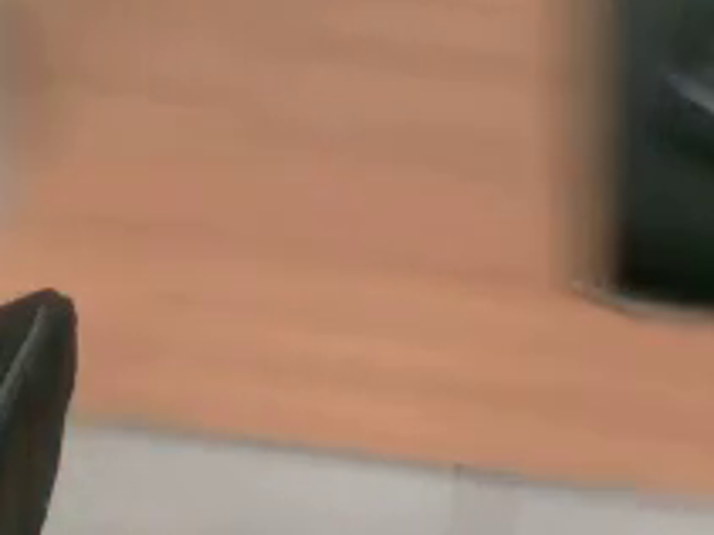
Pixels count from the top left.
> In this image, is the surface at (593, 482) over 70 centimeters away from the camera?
Nope.
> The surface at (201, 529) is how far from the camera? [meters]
0.503 meters.
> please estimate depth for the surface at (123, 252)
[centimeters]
53.0 centimeters.
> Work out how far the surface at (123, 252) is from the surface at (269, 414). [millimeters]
131 millimeters.
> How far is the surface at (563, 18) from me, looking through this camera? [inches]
28.8 inches.
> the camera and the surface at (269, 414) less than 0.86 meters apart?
Yep.
